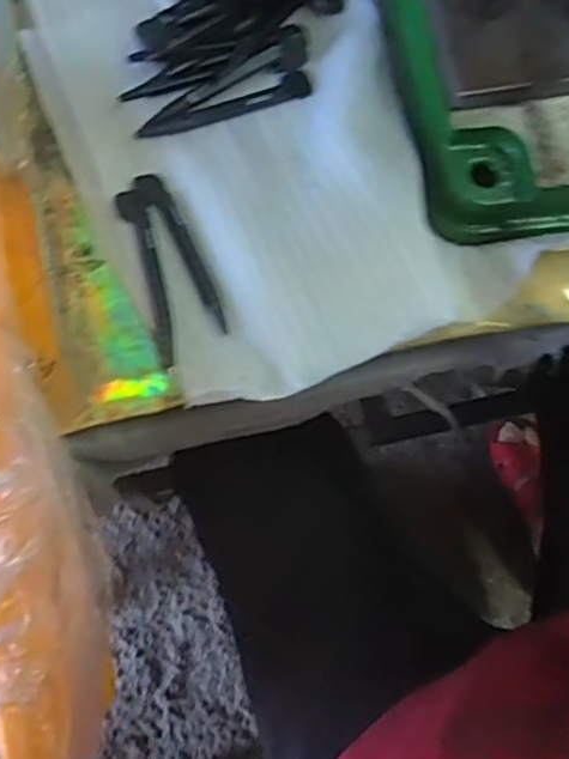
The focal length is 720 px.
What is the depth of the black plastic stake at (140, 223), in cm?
35.9
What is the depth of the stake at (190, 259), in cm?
36.1
